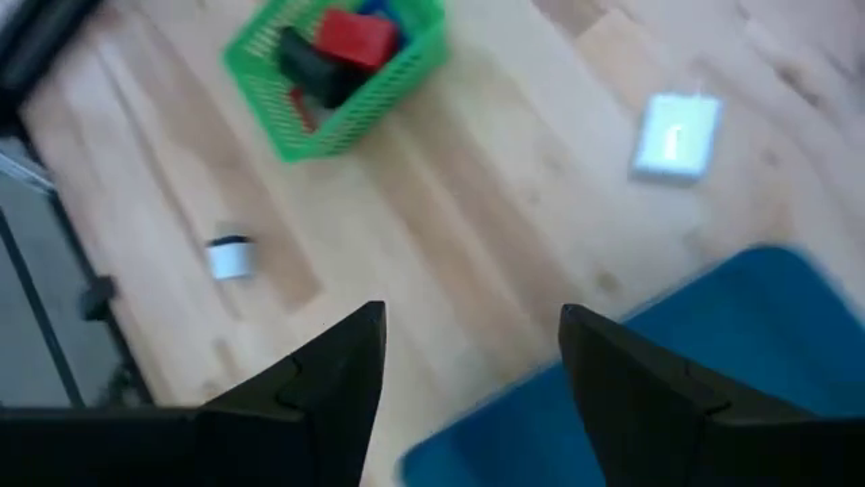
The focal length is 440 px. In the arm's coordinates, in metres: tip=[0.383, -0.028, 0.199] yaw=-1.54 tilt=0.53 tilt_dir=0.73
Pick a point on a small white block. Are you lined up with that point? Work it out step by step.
Small white block: at (680, 123)
Where the gripper would land: (554, 283)
Offset right in the image ≈ 0.074 m
Offset up in the image ≈ 0.095 m
Image right, in the arm's axes = (cos(yaw), sin(yaw)) = (cos(-1.54), sin(-1.54)) = (0.031, -1.000)
Image up, in the arm's axes = (-sin(yaw), cos(yaw)) = (1.000, 0.031)
Move = offset right × image right + offset up × image up = 0.074 × (0.031, -1.000) + 0.095 × (1.000, 0.031) = (0.097, -0.071) m
Target = tip + move = (0.383, -0.028) + (0.097, -0.071) = (0.480, -0.099) m
Length of the move = √(0.097² + (-0.071)²) = 0.120 m
Lined up (within 0.02 m)? 0.120 ≥ 0.02, so no
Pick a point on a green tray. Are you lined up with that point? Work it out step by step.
Green tray: at (250, 61)
Where the gripper would land: (554, 283)
Offset right in the image ≈ -0.225 m
Offset up in the image ≈ 0.171 m
Image right, in the arm's axes = (cos(yaw), sin(yaw)) = (cos(-1.54), sin(-1.54)) = (0.031, -1.000)
Image up, in the arm's axes = (-sin(yaw), cos(yaw)) = (1.000, 0.031)
Move = offset right × image right + offset up × image up = -0.225 × (0.031, -1.000) + 0.171 × (1.000, 0.031) = (0.164, 0.230) m
Target = tip + move = (0.383, -0.028) + (0.164, 0.230) = (0.547, 0.202) m
Length of the move = √(0.164² + 0.230²) = 0.282 m
Lined up (within 0.02 m)? 0.282 ≥ 0.02, so no
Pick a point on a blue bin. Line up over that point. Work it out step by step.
Blue bin: at (758, 319)
Where the gripper would land: (554, 283)
Offset right in the image ≈ 0.117 m
Offset up in the image ≈ -0.020 m
Image right, in the arm's axes = (cos(yaw), sin(yaw)) = (cos(-1.54), sin(-1.54)) = (0.031, -1.000)
Image up, in the arm's axes = (-sin(yaw), cos(yaw)) = (1.000, 0.031)
Move = offset right × image right + offset up × image up = 0.117 × (0.031, -1.000) + (-0.020) × (1.000, 0.031) = (-0.016, -0.118) m
Target = tip + move = (0.383, -0.028) + (-0.016, -0.118) = (0.367, -0.146) m
Length of the move = √((-0.016)² + (-0.118)²) = 0.119 m
Lined up to begin with (within 0.02 m)? 0.119 ≥ 0.02, so no
